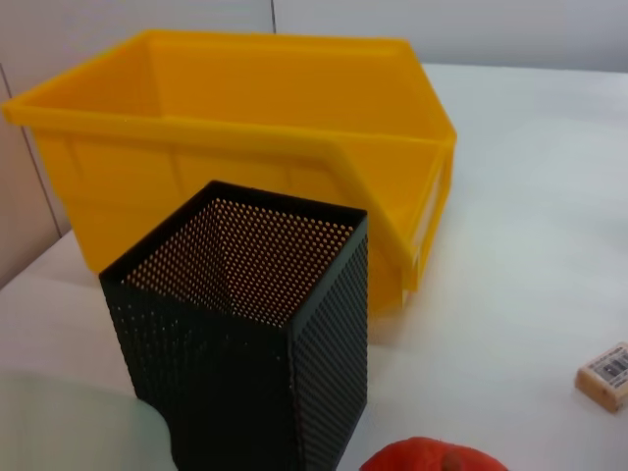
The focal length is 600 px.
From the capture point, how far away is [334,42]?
0.368m

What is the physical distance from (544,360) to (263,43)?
249mm

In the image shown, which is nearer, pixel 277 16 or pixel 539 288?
pixel 539 288

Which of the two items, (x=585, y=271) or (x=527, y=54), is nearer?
(x=585, y=271)

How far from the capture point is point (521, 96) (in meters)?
0.577

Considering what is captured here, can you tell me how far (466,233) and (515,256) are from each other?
37mm

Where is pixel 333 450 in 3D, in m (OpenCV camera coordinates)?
(0.011, 0.088, 0.249)

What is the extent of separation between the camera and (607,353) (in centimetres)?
28.6

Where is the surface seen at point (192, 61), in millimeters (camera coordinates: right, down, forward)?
(-77, -119, 404)

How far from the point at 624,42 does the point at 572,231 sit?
0.359 m

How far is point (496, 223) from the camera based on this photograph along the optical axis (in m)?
0.406

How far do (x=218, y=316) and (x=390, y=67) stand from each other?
9.19 inches

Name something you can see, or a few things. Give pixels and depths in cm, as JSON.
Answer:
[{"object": "pen holder", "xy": [255, 335], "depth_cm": 18.0}, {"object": "eraser", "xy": [606, 372], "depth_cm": 27.6}, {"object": "trash can", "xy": [245, 128], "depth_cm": 27.1}]

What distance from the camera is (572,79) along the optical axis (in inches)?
23.72

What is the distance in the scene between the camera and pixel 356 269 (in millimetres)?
224

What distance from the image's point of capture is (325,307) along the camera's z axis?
20.0cm

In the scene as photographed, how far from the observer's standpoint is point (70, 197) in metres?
0.342

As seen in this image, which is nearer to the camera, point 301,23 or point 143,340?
point 143,340
